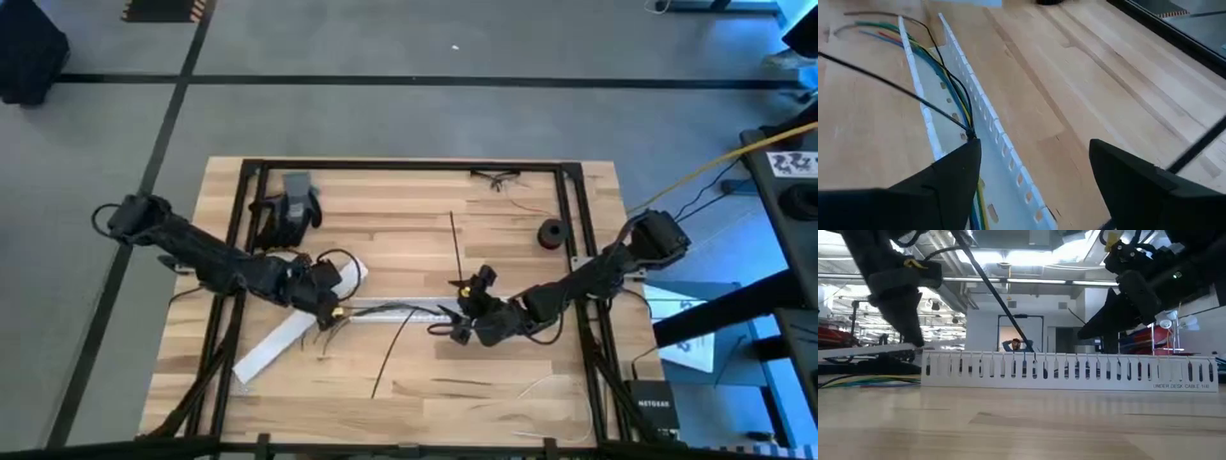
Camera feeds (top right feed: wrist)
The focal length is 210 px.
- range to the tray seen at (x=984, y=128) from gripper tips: 11.0 centimeters
